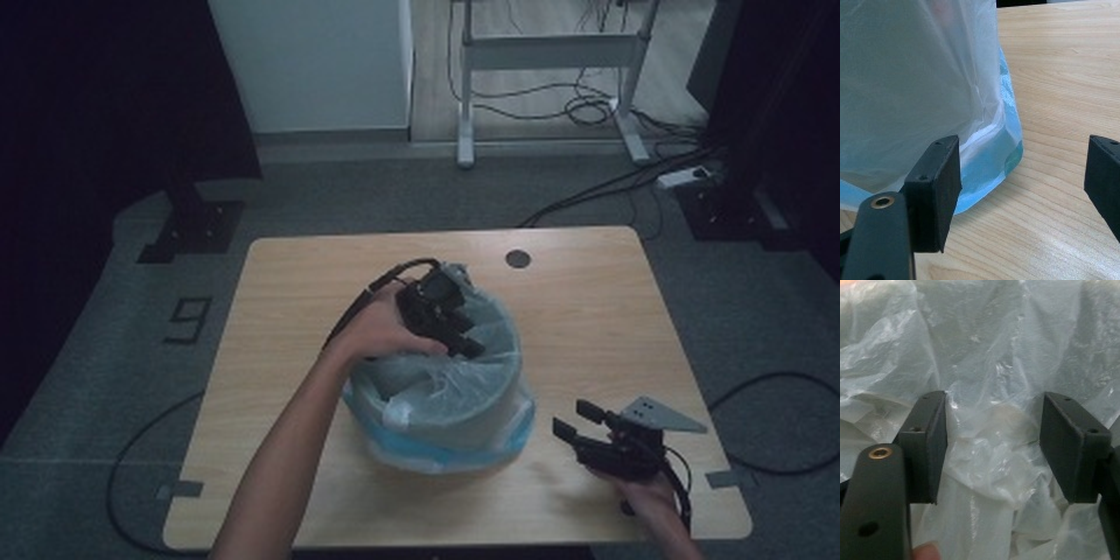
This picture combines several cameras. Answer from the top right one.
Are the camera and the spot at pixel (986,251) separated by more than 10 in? No.
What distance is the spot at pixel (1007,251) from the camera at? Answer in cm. Roughly 14.6 cm.
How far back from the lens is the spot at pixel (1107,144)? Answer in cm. Roughly 8.8 cm.
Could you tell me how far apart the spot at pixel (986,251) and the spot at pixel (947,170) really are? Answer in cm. Roughly 8.4 cm.
